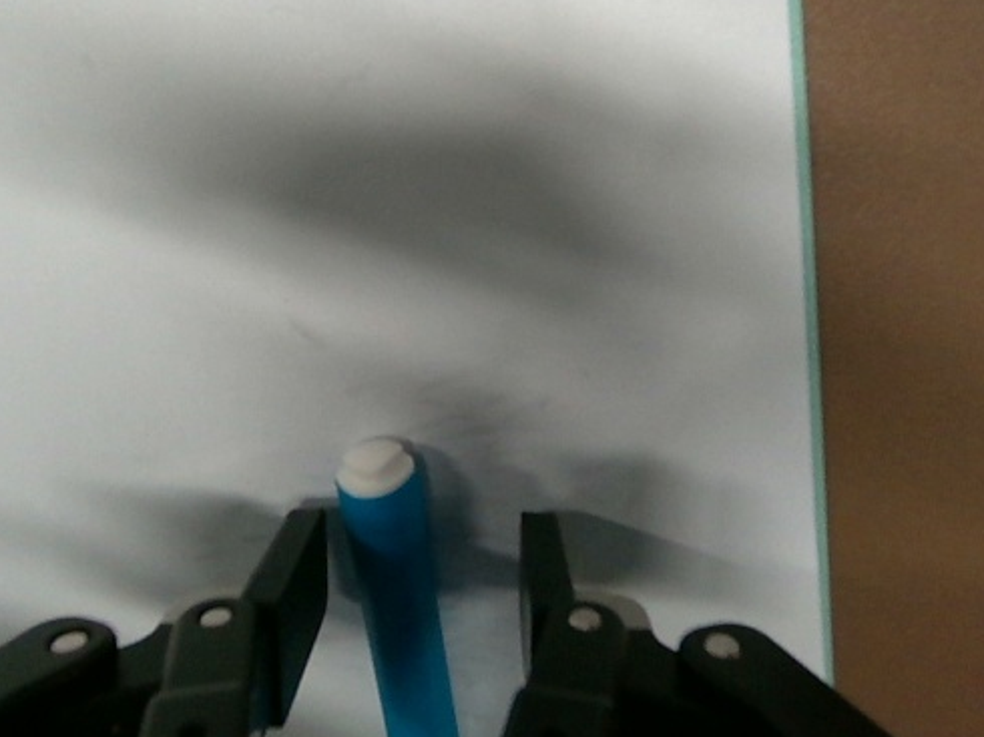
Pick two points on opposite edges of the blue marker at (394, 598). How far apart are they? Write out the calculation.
True size ≈ 1.5 cm
Edges: (363, 603), (438, 593)
Size in pixels = √((438 - 363)² + (603 - 593)²) = 76 px
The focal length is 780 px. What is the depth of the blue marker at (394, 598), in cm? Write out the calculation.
Depth = focal length · true size / size in pixels = 780 · 1.5 / 76 = 15.4 cm
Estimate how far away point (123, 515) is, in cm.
16.3
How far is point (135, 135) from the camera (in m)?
0.14
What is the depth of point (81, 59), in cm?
14.0
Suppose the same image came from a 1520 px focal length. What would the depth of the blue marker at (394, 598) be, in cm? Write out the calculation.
Depth = focal length · true size / size in pixels = 1520 · 1.5 / 76 = 30.0 cm
